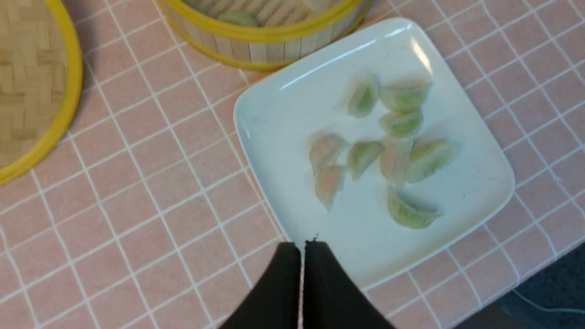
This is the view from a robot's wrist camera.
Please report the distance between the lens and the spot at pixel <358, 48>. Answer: around 44.9 cm
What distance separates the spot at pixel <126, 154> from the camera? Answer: around 43.2 cm
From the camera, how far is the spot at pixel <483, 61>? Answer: around 46.7 cm
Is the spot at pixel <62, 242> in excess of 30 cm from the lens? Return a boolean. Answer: true
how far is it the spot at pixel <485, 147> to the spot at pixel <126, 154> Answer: around 37.3 cm
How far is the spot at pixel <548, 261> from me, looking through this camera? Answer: around 42.2 cm
